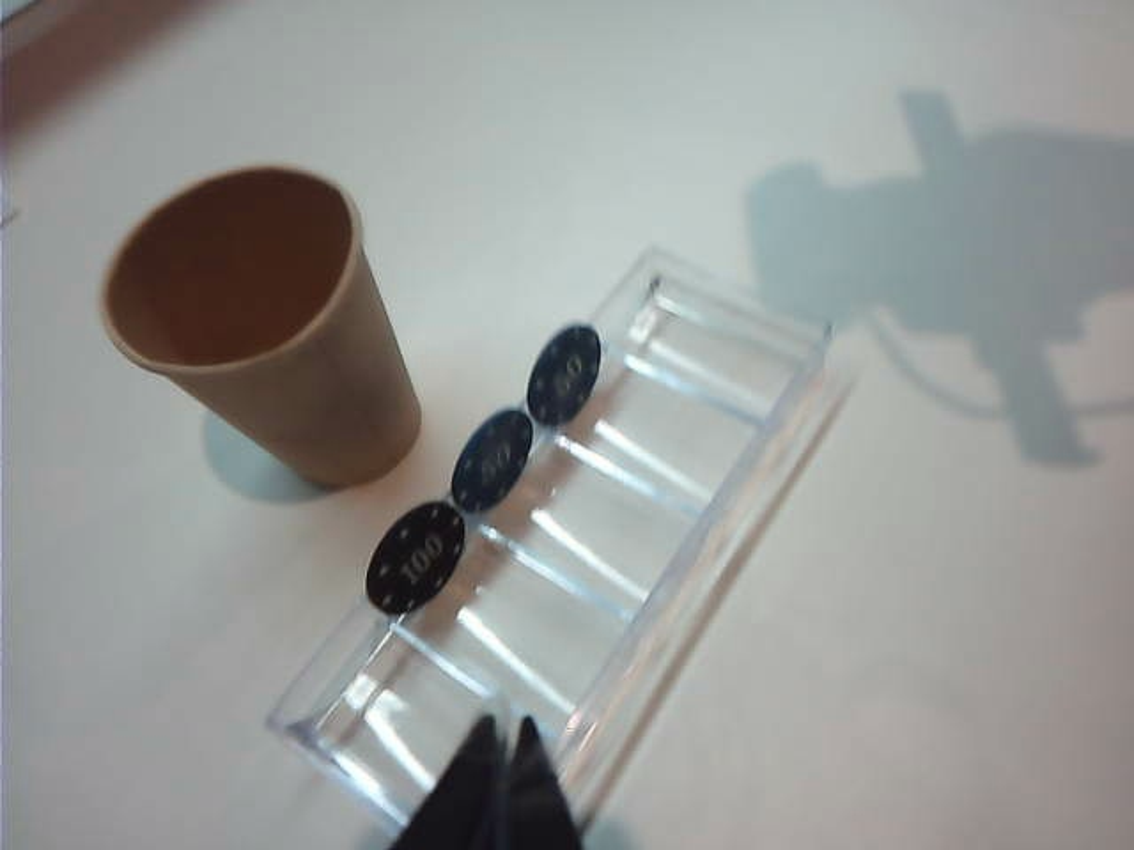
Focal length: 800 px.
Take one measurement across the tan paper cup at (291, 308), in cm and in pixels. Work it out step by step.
Real size: about 6.8 cm
Edges: (220, 413), (357, 211)
Apparent size = sqrt((357 - 220)^2 + (413 - 211)^2) = 244 px
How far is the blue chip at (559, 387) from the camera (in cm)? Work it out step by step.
Real size: about 3.6 cm
Edges: (544, 424), (584, 326)
Apparent size = sqrt((584 - 544)^2 + (424 - 326)^2) = 106 px
Depth = focal length * real size / apparent size = 800 * 3.6 / 106 = 27.2 cm
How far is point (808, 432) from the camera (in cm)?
27.8
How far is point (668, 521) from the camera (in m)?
0.267
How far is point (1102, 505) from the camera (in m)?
0.254
